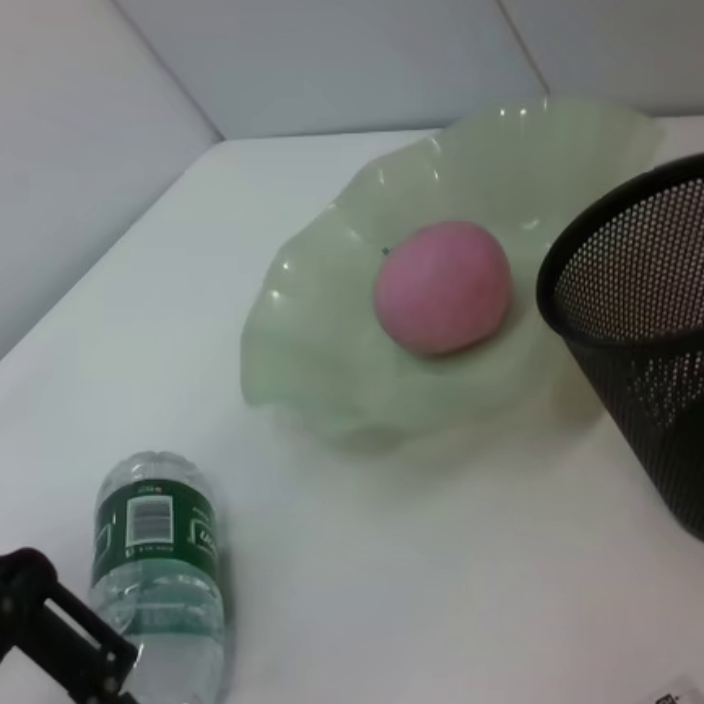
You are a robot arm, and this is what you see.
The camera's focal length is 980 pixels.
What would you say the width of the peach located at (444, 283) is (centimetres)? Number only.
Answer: 6.6
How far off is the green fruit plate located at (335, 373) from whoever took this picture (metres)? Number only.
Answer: 0.510
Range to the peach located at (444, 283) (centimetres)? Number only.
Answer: 45.1
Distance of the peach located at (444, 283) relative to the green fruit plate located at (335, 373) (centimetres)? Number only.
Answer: 8.5
